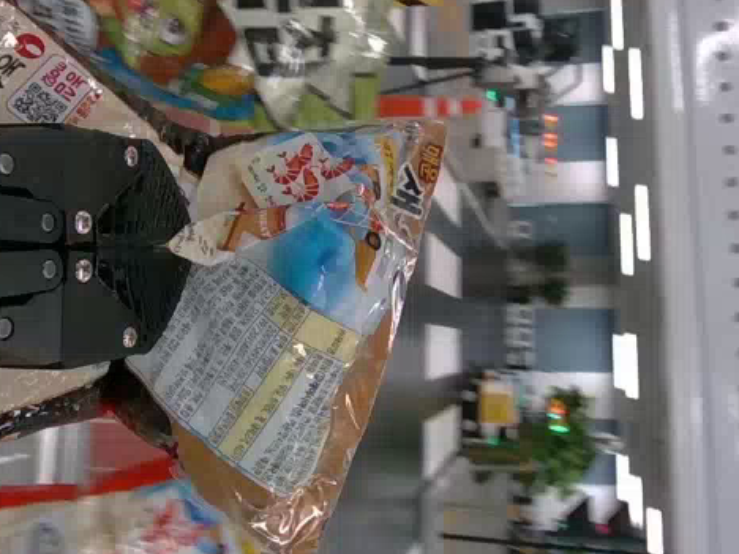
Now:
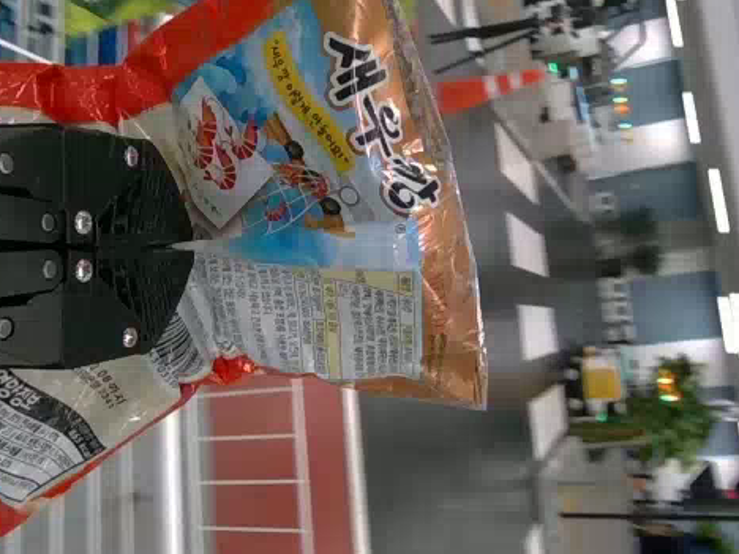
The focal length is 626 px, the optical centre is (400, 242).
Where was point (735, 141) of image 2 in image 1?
[677, 349]
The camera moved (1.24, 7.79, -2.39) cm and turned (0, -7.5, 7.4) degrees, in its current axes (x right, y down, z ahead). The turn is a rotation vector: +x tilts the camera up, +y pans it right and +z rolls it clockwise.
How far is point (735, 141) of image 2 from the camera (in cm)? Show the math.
Same point in image 1: (677, 349)
Lens distortion: small
With the camera's turn undone = (677, 349) rotated by (0, 7.5, -7.4) degrees = (794, 312)
Disparity in y = 312 - 141 = 171 px
Pixels from centre = 312 - 242 = 70 px
Depth = (focal length * move down - pixels from centre * move ahead) / disparity = (626 * 7.79 - 70 * (-2.39)) / 171 = (4876.54 - (-167.3)) / 171 = 5043.84 / 171 = 29.5 cm
